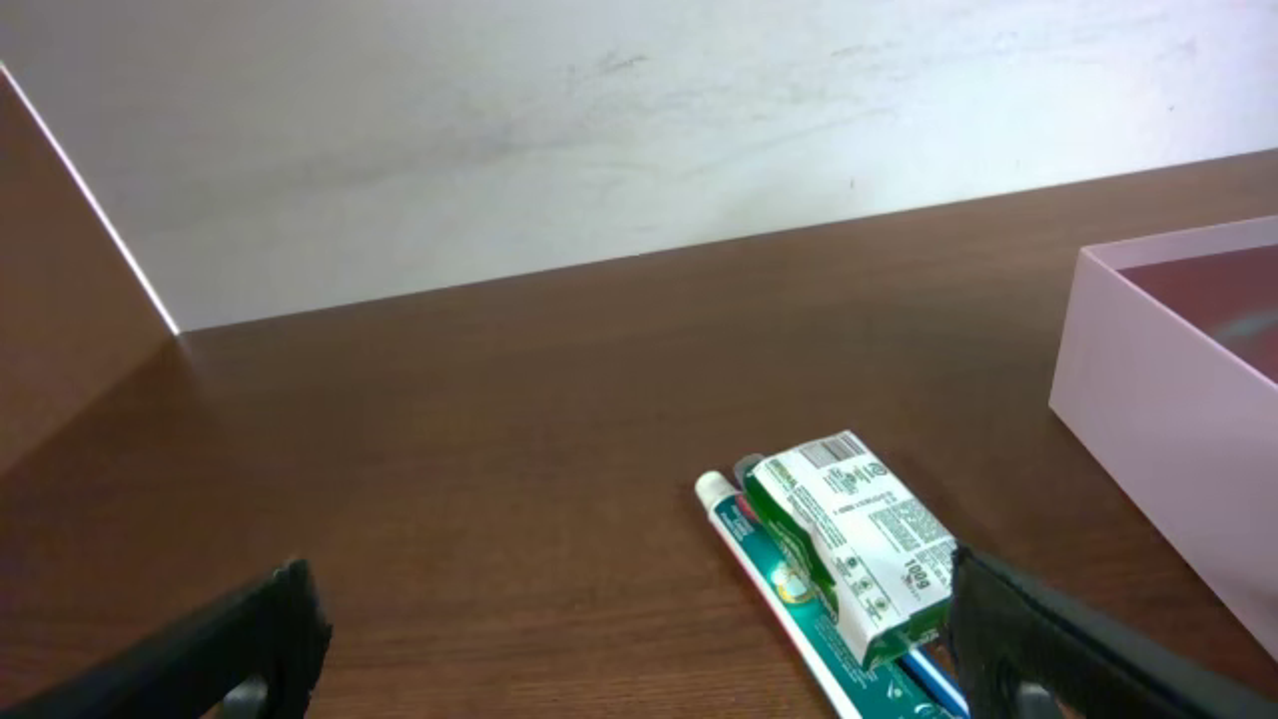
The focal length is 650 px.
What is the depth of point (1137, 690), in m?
0.061
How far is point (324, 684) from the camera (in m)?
0.287
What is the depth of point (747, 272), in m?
0.555
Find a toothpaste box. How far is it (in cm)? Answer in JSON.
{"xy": [859, 532], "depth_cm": 24.5}
